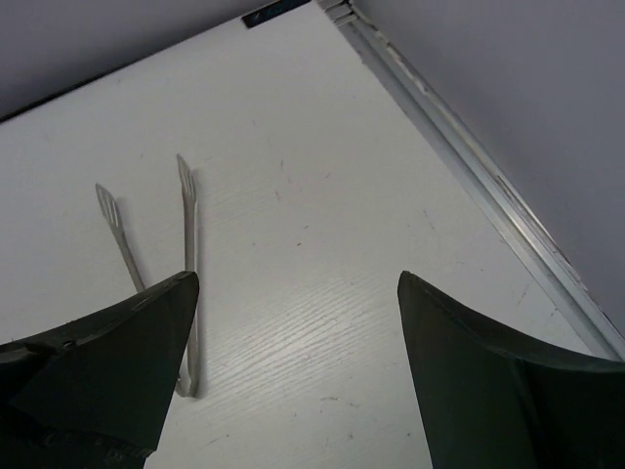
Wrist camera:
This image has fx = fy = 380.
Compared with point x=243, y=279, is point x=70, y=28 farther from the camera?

Yes.

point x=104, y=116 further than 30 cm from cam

Yes.

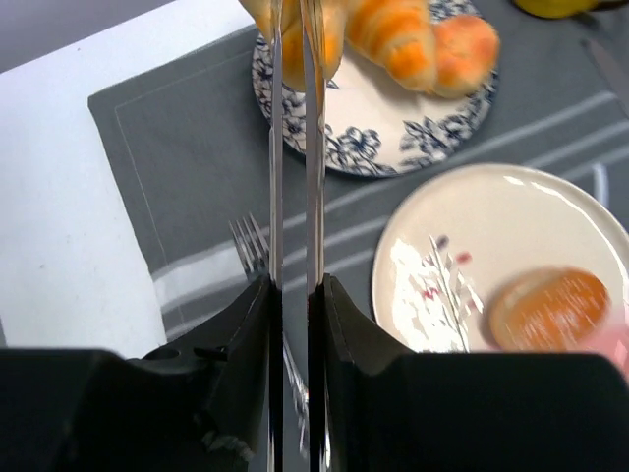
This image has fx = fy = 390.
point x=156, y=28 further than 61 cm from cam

No.

